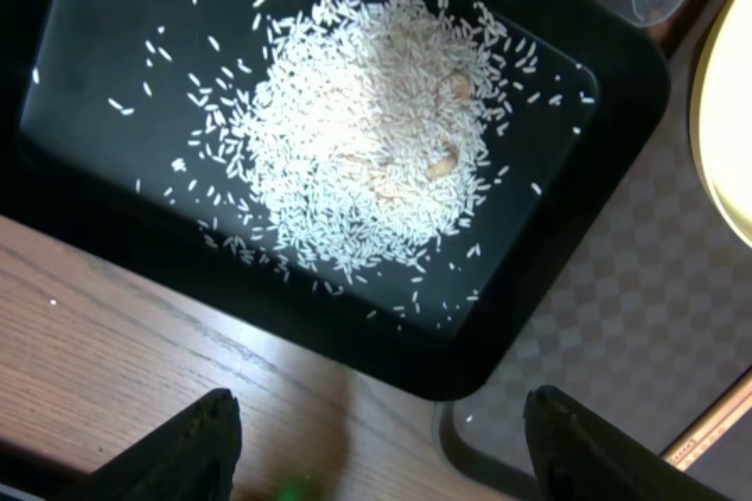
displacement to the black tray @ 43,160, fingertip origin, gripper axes left: 16.8 cm; up: 1.4 cm; forward: 15.1 cm
